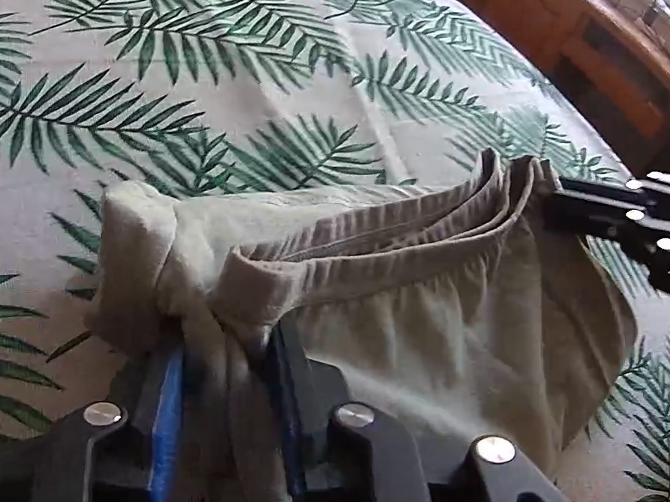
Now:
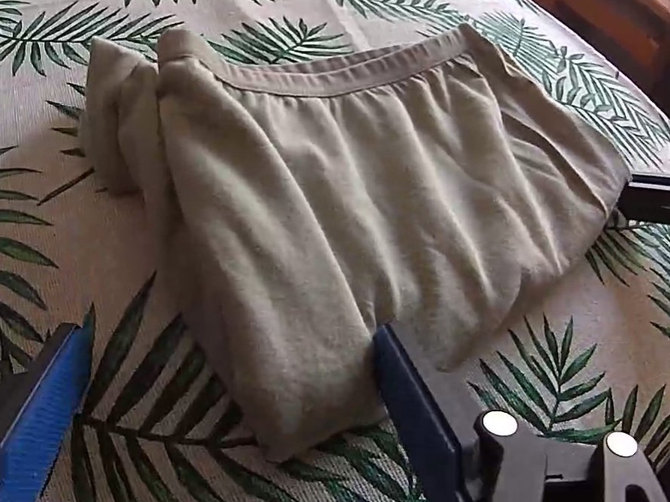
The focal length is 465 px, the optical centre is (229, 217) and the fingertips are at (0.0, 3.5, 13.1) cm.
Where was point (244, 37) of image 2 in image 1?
[270, 143]
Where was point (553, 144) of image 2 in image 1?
[579, 316]
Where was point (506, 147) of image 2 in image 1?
[539, 331]
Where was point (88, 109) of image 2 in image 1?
[101, 261]
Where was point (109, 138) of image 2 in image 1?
[127, 308]
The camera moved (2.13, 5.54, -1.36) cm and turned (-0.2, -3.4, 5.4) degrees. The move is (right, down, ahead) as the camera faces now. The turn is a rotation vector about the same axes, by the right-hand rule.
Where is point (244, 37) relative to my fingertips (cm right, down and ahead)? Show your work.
Match in image 1: (270, 143)
Lens distortion: too large to triangulate
Depth by eye: about 22.9 cm
Right of the camera: about 0.7 cm
Down from the camera: about -9.3 cm
From the fingertips = (right, down, depth) - fingertips = (0.7, -9.3, 22.9) - (0.0, 3.5, 13.1) = (0.7, -12.8, 9.8) cm
Between the fingers? no
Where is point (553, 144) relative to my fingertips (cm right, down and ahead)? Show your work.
Match in image 1: (579, 316)
Lens distortion: too large to triangulate
Depth by eye: about 16.6 cm
Right of the camera: about 14.2 cm
Down from the camera: about -3.2 cm
From the fingertips = (right, down, depth) - fingertips = (14.2, -3.2, 16.6) - (0.0, 3.5, 13.1) = (14.2, -6.7, 3.5) cm
Between the fingers? no
